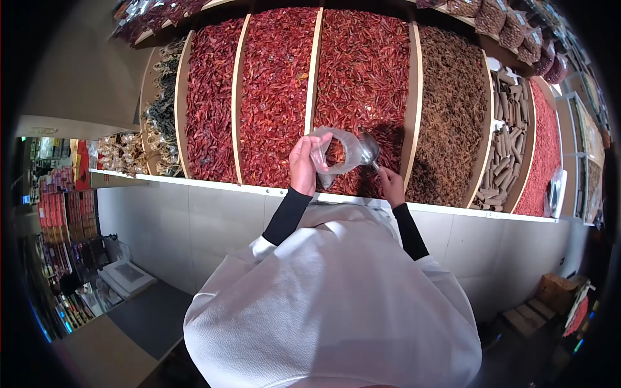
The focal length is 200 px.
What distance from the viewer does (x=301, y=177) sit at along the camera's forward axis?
1.266ft

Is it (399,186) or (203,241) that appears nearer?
(399,186)

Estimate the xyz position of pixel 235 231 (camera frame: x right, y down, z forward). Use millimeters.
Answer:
(-695, 332, 1627)

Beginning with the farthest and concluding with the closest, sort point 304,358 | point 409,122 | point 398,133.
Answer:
point 398,133, point 409,122, point 304,358

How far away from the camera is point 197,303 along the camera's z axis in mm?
224

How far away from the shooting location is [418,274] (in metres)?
0.319

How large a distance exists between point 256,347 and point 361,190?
57.1cm

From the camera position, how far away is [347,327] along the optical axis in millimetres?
183

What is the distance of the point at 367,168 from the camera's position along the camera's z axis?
0.627 metres

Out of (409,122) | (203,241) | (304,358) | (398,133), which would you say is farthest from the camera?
(203,241)

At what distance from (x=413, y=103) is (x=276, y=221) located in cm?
51.0

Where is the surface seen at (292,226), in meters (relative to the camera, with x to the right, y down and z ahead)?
(-0.048, 0.069, 0.418)

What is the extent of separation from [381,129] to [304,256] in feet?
1.636

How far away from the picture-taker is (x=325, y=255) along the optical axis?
32.2 centimetres

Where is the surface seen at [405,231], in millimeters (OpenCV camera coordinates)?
(231, 97, 471)

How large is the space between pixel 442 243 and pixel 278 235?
1684 mm

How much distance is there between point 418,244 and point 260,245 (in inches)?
15.16

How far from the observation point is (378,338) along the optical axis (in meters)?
0.167

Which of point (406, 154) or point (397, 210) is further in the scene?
point (406, 154)

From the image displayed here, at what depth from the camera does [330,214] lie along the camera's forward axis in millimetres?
574

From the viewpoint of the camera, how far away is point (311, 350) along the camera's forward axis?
0.157m

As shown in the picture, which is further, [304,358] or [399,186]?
[399,186]

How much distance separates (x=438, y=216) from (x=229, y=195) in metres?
1.816
